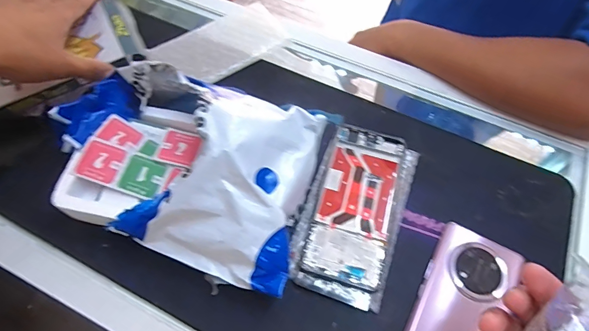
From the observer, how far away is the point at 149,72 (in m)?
0.353

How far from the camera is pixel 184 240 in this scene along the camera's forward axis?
12.76 inches

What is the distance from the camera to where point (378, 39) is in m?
0.506

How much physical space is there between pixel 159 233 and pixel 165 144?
0.293 feet

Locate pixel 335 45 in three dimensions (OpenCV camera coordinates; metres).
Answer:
(0.053, -0.156, 0.495)

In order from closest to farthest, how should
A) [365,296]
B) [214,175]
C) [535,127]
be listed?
[214,175] → [365,296] → [535,127]

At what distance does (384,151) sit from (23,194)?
0.367m

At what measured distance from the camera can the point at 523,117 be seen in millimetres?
445

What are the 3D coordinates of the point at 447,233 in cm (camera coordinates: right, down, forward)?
(14.7, 6.5, 37.2)

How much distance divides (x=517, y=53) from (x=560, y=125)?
97 mm

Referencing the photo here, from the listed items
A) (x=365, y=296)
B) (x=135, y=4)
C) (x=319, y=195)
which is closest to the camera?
(x=365, y=296)

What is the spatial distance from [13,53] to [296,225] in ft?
0.928

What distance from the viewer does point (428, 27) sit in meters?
0.462

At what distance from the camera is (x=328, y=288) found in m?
0.340

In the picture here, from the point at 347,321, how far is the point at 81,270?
9.63 inches

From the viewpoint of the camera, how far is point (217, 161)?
0.306 metres

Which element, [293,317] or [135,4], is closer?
[293,317]

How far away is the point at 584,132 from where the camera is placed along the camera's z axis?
1.374 feet

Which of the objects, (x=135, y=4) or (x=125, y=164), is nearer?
(x=125, y=164)

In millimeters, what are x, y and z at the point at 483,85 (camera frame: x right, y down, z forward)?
(222, -95, 448)

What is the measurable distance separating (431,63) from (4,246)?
0.493 metres

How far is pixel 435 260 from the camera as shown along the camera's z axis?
35.9 cm

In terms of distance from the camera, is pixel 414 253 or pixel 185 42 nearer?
pixel 414 253
